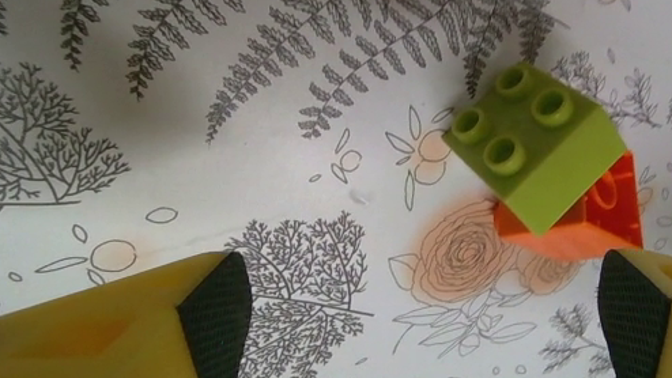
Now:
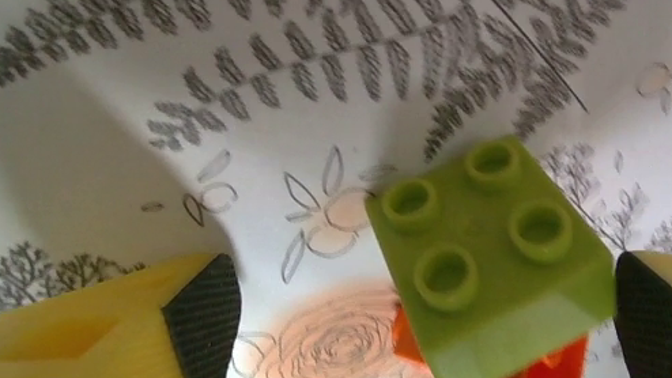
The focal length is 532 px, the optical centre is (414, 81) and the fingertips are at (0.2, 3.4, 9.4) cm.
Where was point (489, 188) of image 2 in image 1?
[515, 97]
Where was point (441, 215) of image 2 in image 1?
[492, 126]
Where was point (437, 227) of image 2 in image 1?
[491, 133]
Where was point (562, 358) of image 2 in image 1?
[616, 201]
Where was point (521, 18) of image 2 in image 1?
out of view
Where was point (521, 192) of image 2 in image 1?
[536, 91]
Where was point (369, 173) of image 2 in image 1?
[437, 116]
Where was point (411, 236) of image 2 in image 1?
[477, 145]
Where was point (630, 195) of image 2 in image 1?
[634, 78]
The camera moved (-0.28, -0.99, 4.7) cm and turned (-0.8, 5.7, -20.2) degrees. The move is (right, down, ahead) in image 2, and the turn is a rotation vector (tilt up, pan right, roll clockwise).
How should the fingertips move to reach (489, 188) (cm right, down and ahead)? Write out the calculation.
Match in image 1: (515, 97)
Lens distortion: small
Without the rotation = (515, 97) rotated by (0.8, -5.7, 20.2) degrees = (452, 114)
Disparity in y = 114 − 188 = -74 px
Pixels from centre = 114 − 81 = 33 px
Depth = (focal length × move down − pixels from centre × move ahead) / disparity = (532 × (-0.99) − 33 × 4.7) / (-74) = (-526.68 − 155.1) / (-74) = -681.78 / (-74) = 9.2 cm
Right of the camera = (x − centre x) × depth / focal length = (489 − 414) × 9.2 / 532 = 1.3 cm
Down from the camera = (y − centre y) × depth / focal length = (188 − 81) × 9.2 / 532 = 1.9 cm
From the fingertips = (right, down, depth) − fingertips = (1.3, 1.9, 9.2) − (0.2, 3.4, 9.4) = (1.1, -1.5, -0.2) cm
If I closed now, would that point be between the fingertips? maybe
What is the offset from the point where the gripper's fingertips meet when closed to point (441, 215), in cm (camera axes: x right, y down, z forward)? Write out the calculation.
Match in image 1: (492, 126)
Lens distortion: small
Without the rotation = (492, 126) rotated by (0.8, -5.7, 20.2) degrees = (421, 133)
Disparity in y = 133 − 215 = -82 px
Pixels from centre = 133 − 81 = 52 px
Depth = (focal length × move down − pixels from centre × move ahead) / disparity = (532 × (-0.99) − 52 × 4.7) / (-82) = (-526.68 − 244.4) / (-82) = -771.08 / (-82) = 9.4 cm
Right of the camera = (x − centre x) × depth / focal length = (441 − 414) × 9.4 / 532 = 0.5 cm
Down from the camera = (y − centre y) × depth / focal length = (215 − 81) × 9.4 / 532 = 2.4 cm
From the fingertips = (right, down, depth) − fingertips = (0.5, 2.4, 9.4) − (0.2, 3.4, 9.4) = (0.3, -1.0, 0.0) cm
If I closed now, would that point be between the fingertips? yes
